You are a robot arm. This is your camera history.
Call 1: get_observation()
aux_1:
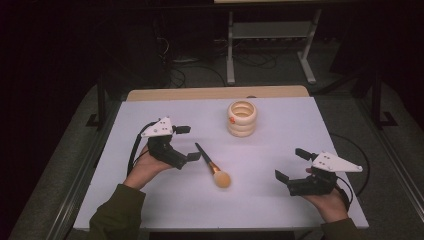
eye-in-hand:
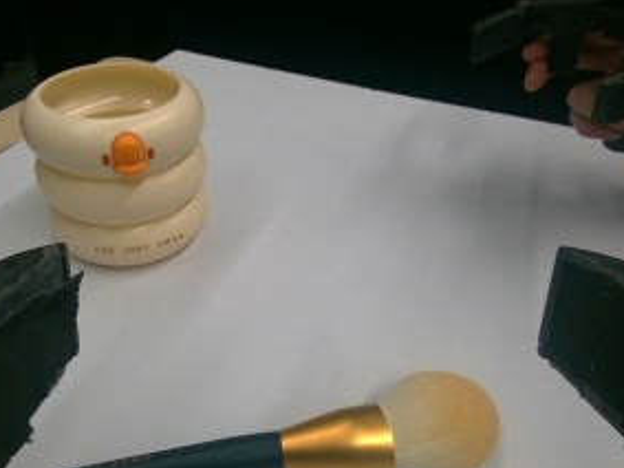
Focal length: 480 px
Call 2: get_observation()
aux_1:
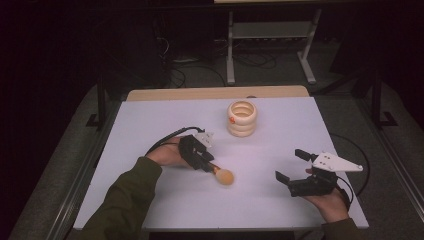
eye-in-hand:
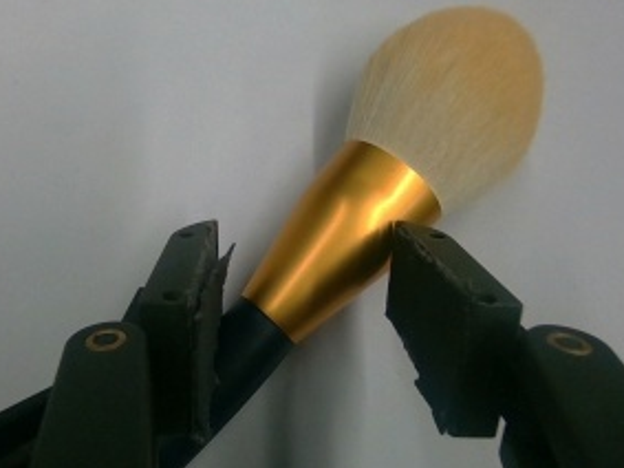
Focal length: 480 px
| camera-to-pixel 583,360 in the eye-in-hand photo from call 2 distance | 6.8 cm |
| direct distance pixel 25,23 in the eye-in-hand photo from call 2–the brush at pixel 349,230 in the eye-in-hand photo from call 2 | 11.6 cm |
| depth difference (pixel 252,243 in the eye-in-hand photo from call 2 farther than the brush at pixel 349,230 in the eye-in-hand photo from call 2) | 3.4 cm |
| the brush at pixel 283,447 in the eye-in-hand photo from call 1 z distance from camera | 20.3 cm |
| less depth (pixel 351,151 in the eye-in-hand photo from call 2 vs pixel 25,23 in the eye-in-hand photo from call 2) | Pixel 351,151 in the eye-in-hand photo from call 2 |
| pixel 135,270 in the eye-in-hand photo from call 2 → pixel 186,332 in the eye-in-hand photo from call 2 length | 6.0 cm |
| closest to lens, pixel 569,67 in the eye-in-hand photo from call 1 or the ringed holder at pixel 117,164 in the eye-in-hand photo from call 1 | The ringed holder at pixel 117,164 in the eye-in-hand photo from call 1 |
